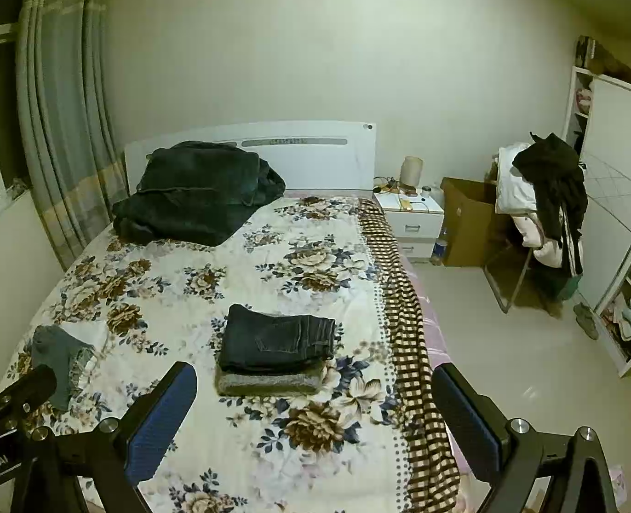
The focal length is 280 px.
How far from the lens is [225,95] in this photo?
1681 millimetres

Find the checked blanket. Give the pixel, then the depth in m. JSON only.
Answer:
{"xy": [411, 371], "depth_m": 0.800}

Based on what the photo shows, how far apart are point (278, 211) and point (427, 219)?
104.0 cm

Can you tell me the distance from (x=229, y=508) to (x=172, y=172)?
1.624 metres

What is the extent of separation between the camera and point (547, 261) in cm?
137.6

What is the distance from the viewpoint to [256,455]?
58.8 centimetres

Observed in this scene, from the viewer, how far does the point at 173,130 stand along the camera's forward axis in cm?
178.0

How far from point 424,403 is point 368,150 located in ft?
5.644

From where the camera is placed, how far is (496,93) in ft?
5.397

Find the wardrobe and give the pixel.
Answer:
(623, 228)

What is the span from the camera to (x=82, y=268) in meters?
1.153

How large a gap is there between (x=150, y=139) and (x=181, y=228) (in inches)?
40.25

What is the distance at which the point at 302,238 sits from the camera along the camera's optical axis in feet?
4.695

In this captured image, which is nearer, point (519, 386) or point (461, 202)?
point (519, 386)

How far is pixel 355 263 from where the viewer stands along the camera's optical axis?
4.137ft

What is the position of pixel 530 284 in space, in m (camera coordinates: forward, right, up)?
(2.000, 1.920, -0.203)

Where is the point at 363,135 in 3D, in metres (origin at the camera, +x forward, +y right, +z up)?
(1.884, 0.338, 0.870)

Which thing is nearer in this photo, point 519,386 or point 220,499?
point 220,499
